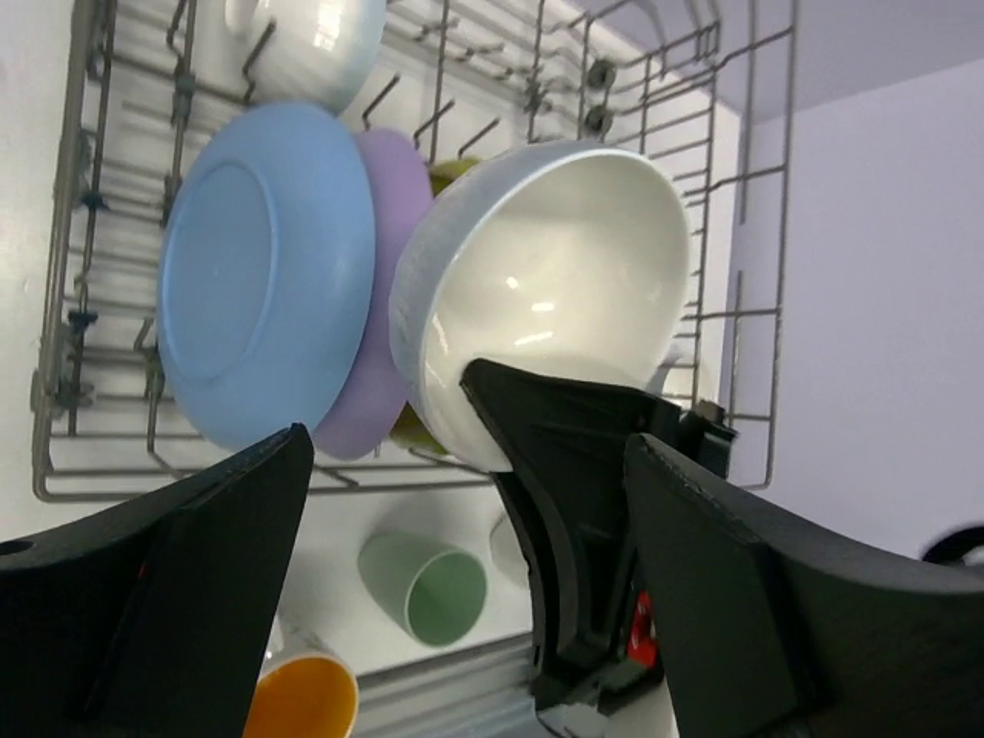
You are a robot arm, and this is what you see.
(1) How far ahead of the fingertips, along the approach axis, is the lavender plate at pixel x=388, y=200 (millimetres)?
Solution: 165 millimetres.
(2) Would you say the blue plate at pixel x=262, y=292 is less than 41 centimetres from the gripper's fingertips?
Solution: Yes.
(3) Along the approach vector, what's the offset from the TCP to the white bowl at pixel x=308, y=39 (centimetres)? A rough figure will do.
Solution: 30 centimetres.
